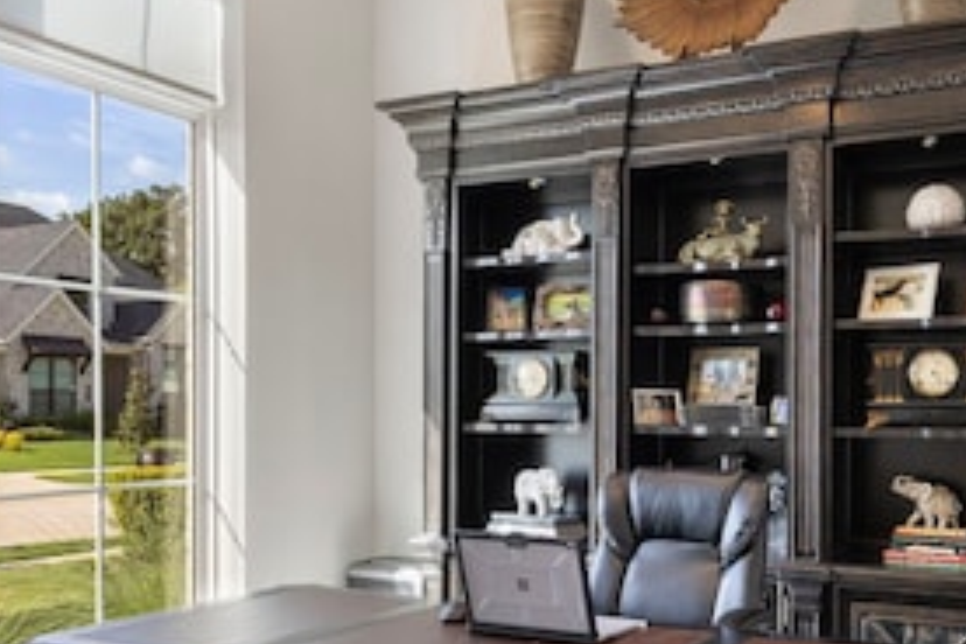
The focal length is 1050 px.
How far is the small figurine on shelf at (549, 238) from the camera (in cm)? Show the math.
Edge pixels: (501, 250), (586, 244)
True size ≈ 34.0 cm
Size in the image = √((586 − 501)² + (250 − 244)²) = 85 px
Distance = focal length × true size ÷ size in the image = 1050 × 34.0 ÷ 85 = 420.0 cm
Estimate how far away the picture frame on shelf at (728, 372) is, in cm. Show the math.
Edge pixels: (688, 377), (760, 377)
True size ≈ 27.2 cm
Size in the image = 760 − 688 = 72 px
Distance = focal length × true size ÷ size in the image = 1050 × 27.2 ÷ 72 = 396.7 cm
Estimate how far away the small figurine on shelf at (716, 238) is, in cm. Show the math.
Edge pixels: (679, 248), (762, 247)
True size ≈ 30.8 cm
Size in the image = √((762 − 679)² + (248 − 247)²) = 83 px
Distance = focal length × true size ÷ size in the image = 1050 × 30.8 ÷ 83 = 389.6 cm
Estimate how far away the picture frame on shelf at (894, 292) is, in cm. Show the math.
Edge pixels: (860, 291), (938, 291)
True size ≈ 26.7 cm
Size in the image = 938 − 860 = 78 px
Distance = focal length × true size ÷ size in the image = 1050 × 26.7 ÷ 78 = 359.4 cm
